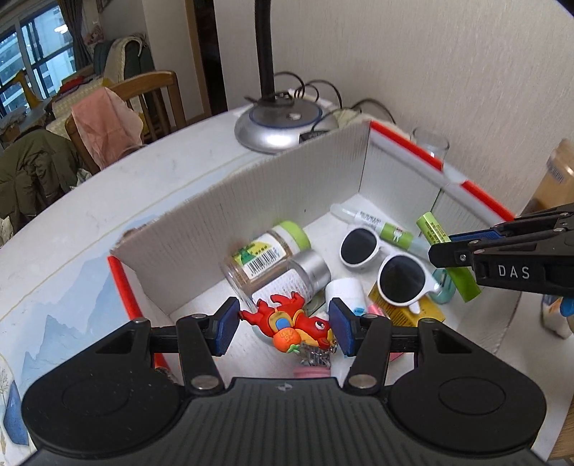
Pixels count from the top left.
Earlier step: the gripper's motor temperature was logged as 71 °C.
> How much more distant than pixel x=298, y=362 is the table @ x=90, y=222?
Roughly 11.3 centimeters farther from the camera.
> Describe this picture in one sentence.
A black robot gripper reaches over an open box of assorted small items on a white table, with a wooden chair in the background.
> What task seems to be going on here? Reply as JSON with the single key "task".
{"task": "picking up or placing small items in an open box"}
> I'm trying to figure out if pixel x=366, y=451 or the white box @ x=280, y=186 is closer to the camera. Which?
The closer one is pixel x=366, y=451.
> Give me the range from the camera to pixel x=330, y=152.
Approximately 24.9 centimeters.
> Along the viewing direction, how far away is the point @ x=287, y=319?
About 13.9 centimeters.
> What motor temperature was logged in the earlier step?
The logged motor temperature was 71 °C.
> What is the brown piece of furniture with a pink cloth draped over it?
A wooden chair
